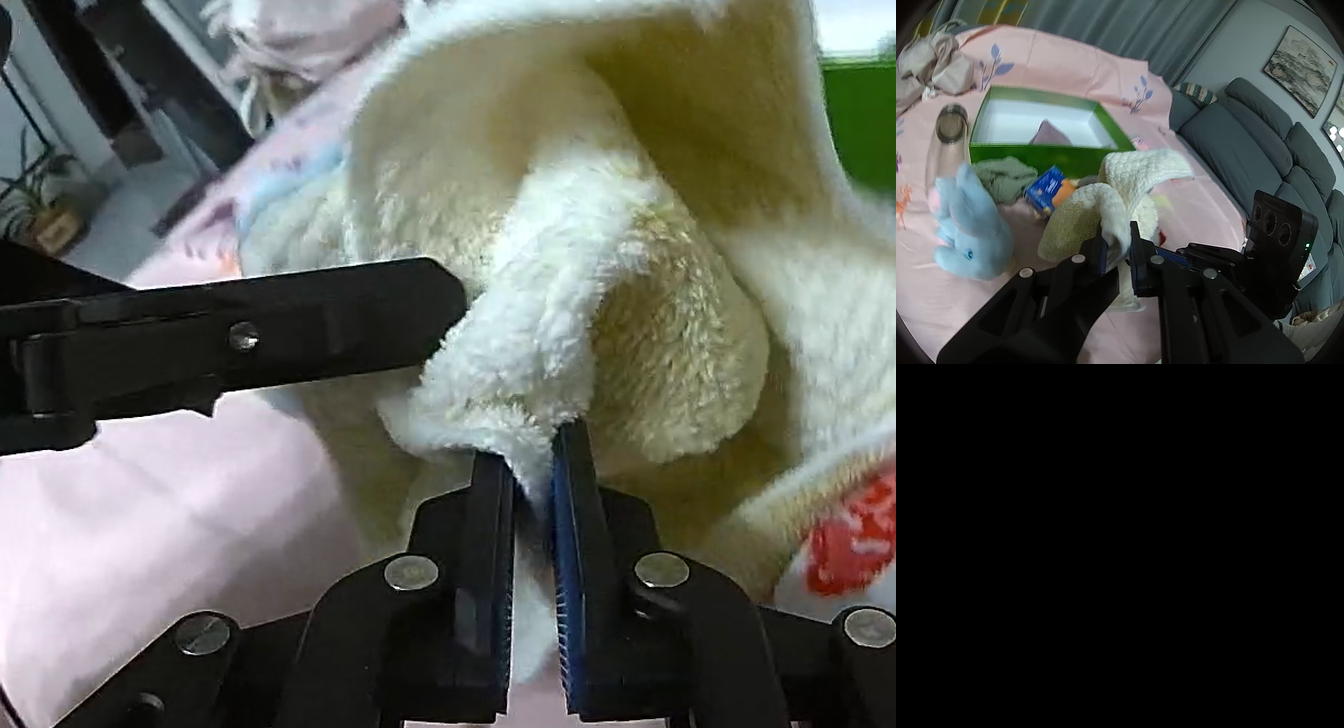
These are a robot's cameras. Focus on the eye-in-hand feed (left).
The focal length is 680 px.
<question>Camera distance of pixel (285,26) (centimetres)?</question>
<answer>54.6cm</answer>
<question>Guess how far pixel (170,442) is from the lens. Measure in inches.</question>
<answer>12.0in</answer>
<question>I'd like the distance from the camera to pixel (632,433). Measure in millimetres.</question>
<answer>121mm</answer>
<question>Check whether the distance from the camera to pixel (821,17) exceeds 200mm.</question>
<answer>Yes</answer>
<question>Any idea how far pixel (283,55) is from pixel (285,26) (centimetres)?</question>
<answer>3.5cm</answer>
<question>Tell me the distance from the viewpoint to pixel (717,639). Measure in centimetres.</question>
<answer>6.8cm</answer>
